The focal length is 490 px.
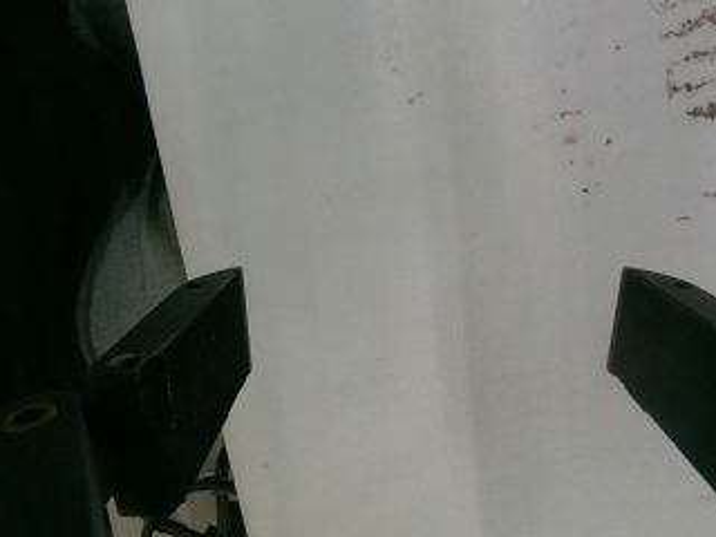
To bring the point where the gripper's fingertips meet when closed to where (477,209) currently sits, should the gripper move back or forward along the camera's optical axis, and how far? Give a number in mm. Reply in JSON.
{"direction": "forward", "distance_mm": 96}

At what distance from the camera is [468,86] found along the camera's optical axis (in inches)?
7.91

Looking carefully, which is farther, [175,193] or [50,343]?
[50,343]

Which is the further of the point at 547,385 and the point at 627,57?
the point at 547,385

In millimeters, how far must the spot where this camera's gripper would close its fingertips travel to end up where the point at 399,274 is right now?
107

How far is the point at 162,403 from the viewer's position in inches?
2.78

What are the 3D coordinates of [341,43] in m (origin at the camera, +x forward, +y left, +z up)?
(0.208, 0.007, 0.096)

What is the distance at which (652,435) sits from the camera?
8.19 inches

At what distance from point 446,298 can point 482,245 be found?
0.03 metres

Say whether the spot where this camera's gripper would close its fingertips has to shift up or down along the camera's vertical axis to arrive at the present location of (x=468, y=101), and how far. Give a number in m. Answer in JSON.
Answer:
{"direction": "up", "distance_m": 0.079}

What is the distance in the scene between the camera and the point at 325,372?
0.762 ft

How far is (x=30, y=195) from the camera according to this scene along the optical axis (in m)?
0.29

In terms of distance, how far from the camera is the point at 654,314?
8.7 centimetres

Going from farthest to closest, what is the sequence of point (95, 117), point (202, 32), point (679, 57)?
point (95, 117) > point (202, 32) > point (679, 57)

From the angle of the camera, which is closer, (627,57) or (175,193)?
(627,57)

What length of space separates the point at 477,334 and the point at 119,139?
0.856ft

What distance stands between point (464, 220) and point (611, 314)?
7.6cm

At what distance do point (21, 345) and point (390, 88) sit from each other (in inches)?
10.71

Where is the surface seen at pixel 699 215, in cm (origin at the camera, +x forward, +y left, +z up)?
(19.1, -14.0, 2.2)

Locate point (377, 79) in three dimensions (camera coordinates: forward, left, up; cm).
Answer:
(20.8, -0.8, 8.1)

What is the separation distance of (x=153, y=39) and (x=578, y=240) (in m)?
0.21

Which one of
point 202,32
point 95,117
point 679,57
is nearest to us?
point 679,57

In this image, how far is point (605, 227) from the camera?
0.20 m

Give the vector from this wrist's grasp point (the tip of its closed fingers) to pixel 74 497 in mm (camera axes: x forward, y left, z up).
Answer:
(-59, 45, -16)

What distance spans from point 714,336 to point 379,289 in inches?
6.13

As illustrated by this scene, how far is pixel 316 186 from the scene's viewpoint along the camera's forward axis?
21.9cm

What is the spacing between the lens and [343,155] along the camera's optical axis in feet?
0.71
